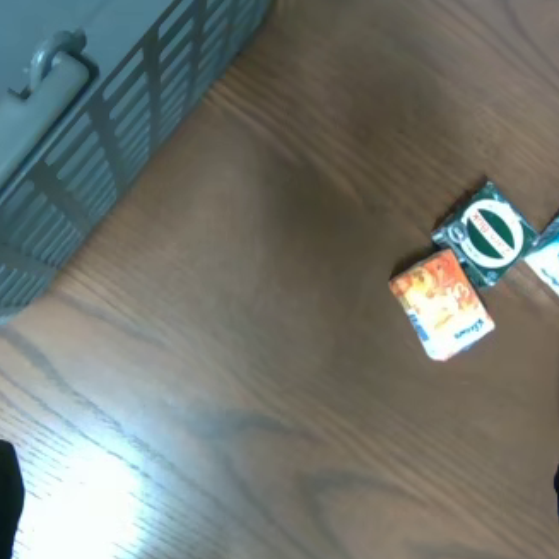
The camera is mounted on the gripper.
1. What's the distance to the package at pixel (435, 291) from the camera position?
42.9 cm
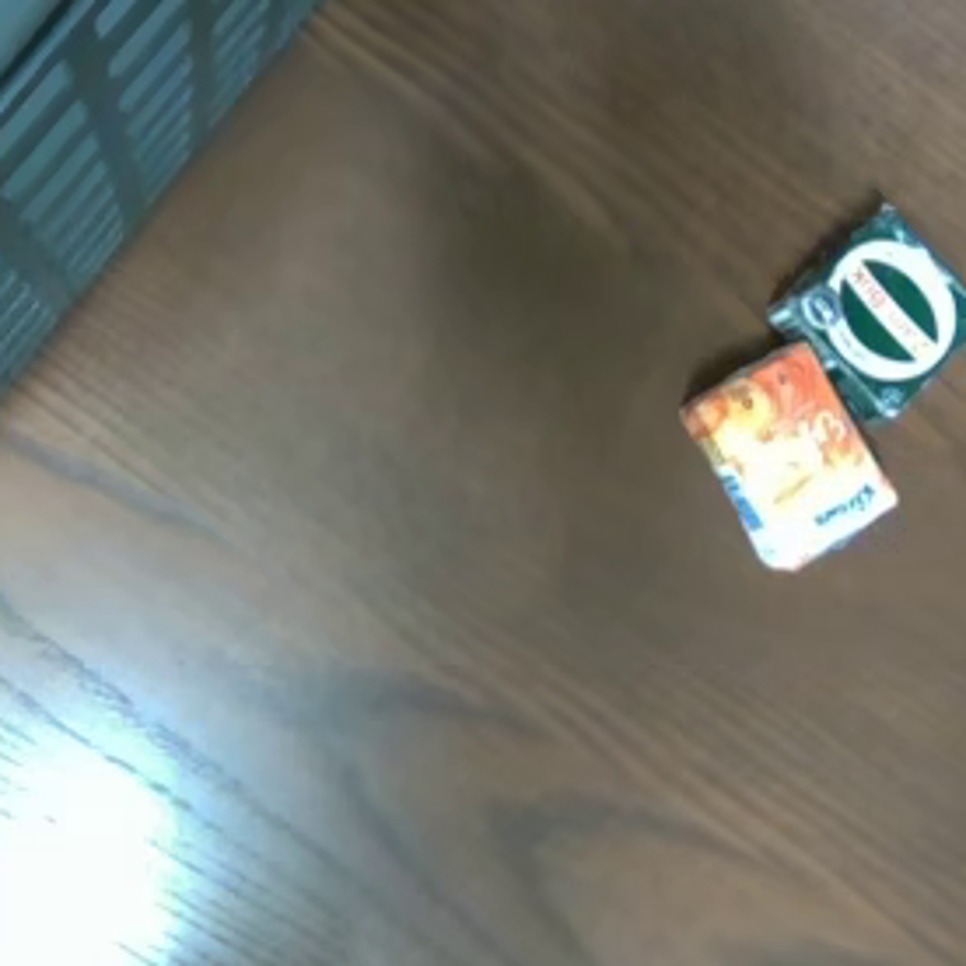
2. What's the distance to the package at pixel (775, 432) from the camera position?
42.8 cm
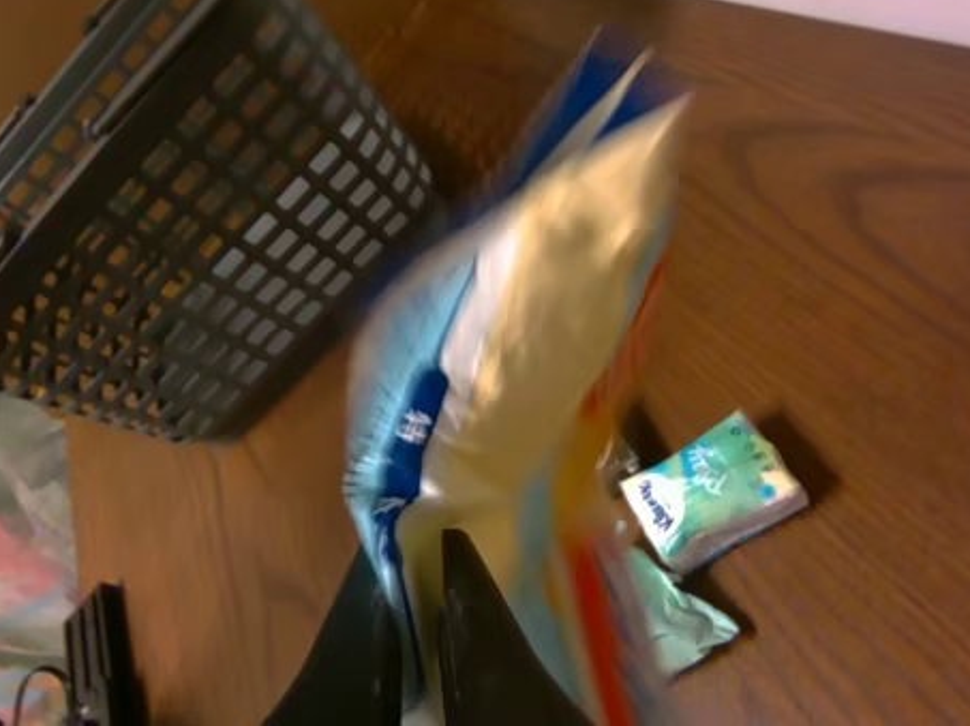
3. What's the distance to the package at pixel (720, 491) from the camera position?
33.1 cm
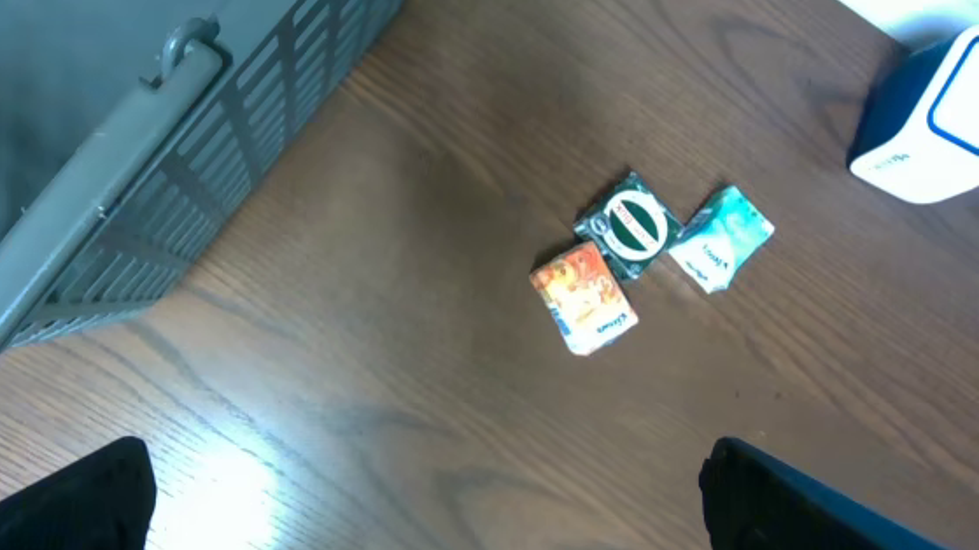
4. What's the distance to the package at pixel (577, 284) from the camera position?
42.9 cm
